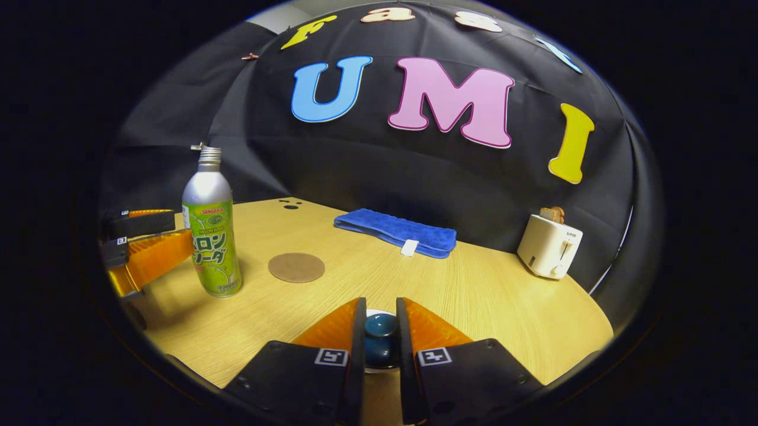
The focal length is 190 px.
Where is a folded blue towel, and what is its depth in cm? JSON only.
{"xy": [395, 232], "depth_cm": 53.1}
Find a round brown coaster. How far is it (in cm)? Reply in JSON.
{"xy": [296, 267], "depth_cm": 28.0}
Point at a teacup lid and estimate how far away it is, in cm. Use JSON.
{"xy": [380, 332], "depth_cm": 9.4}
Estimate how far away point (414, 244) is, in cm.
47.4
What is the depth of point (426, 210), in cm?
60.3
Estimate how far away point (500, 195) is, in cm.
49.2
